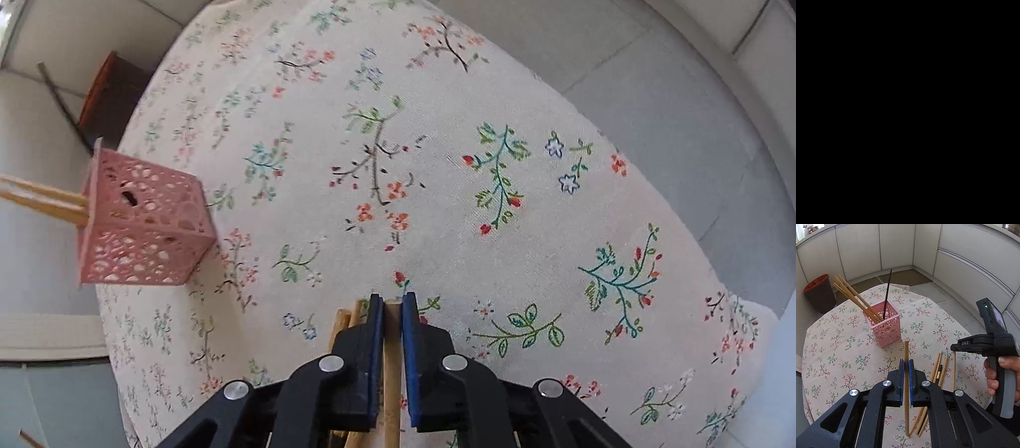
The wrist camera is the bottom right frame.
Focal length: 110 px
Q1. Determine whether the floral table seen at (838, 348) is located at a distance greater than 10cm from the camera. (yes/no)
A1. yes

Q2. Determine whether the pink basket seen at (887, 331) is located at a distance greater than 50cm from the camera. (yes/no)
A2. no

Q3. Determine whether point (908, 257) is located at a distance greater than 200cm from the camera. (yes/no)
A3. no

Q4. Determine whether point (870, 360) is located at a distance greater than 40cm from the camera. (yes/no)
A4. no

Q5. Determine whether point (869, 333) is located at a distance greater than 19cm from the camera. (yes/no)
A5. yes

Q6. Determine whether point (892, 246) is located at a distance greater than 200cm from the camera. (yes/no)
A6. no

